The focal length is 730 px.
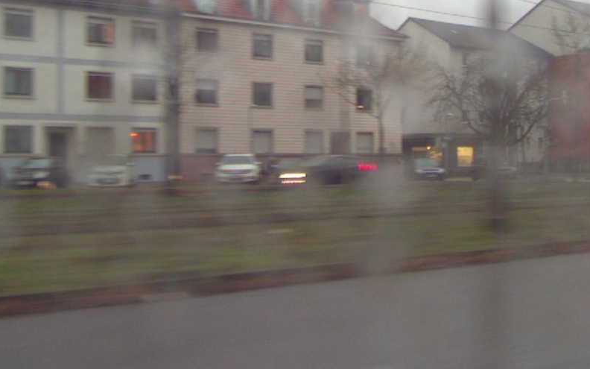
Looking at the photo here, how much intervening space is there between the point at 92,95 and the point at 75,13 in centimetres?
452

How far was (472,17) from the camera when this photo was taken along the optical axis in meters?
11.6

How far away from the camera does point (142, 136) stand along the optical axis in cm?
4286

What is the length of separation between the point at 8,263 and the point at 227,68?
39472mm

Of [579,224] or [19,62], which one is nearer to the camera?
[579,224]

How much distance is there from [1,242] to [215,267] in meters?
3.25

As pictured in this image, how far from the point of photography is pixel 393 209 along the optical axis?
15.2 metres

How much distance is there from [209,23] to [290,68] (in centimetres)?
671

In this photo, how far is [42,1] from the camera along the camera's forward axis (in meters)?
38.7

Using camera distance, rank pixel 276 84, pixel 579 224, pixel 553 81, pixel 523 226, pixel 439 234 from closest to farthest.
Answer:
pixel 439 234
pixel 523 226
pixel 579 224
pixel 276 84
pixel 553 81

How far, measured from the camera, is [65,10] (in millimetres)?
39555

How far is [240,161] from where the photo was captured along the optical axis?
33.9 m

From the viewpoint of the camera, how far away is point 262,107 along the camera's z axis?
47807 millimetres

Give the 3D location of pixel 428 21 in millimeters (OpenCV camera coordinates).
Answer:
(12952, -15289, 72123)

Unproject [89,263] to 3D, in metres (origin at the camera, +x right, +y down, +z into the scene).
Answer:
(-2.13, 0.78, 7.52)

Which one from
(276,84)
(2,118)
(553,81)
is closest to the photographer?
(2,118)

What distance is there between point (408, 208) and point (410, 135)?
60.0m

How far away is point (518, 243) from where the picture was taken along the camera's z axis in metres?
10.6

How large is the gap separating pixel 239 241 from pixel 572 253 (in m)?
4.69

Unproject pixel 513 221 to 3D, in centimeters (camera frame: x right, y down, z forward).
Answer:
(340, 54, 1182)

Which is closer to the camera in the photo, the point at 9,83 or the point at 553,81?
the point at 9,83

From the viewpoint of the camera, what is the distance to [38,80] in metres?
38.8
